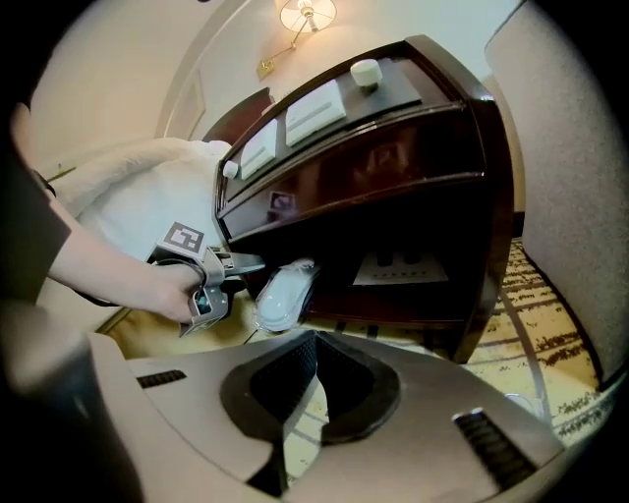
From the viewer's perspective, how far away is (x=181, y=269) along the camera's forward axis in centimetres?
15.8

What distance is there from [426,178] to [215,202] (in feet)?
1.304

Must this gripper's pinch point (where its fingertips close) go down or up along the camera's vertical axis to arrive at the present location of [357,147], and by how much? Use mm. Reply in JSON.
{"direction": "up", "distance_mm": 164}

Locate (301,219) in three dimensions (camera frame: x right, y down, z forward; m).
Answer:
(-0.020, -0.050, 0.201)

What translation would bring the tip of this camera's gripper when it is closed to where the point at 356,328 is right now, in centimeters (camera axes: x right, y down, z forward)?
(10.9, 13.1, 23.9)

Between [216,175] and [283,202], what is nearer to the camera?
[283,202]

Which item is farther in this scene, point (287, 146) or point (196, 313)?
point (287, 146)

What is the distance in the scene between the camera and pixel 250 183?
0.234m

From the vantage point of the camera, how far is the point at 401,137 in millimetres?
106

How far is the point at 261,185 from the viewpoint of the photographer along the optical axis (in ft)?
0.679

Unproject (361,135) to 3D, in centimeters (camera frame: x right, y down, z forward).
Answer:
(4.6, -12.2, 12.2)

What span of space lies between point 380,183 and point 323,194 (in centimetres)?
6.7

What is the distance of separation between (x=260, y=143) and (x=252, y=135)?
8.0 centimetres

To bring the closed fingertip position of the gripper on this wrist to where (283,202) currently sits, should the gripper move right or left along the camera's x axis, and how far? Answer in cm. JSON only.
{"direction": "left", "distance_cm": 4.0}

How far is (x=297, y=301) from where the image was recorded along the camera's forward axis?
11.01 inches

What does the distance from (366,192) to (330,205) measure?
4.5cm

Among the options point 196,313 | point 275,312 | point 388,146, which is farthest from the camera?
point 275,312

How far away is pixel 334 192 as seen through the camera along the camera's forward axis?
164mm

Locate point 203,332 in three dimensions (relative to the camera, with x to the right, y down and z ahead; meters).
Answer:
(-0.281, 0.194, 0.297)

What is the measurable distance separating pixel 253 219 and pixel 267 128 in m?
0.166

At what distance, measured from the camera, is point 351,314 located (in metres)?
0.251

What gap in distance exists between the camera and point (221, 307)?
18.3 cm

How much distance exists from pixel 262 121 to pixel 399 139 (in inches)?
9.92

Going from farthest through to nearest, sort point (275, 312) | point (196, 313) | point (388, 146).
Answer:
point (275, 312), point (196, 313), point (388, 146)

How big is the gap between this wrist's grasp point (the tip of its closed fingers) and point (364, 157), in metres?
0.166

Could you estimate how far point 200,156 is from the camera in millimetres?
313

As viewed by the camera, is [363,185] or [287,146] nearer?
[363,185]
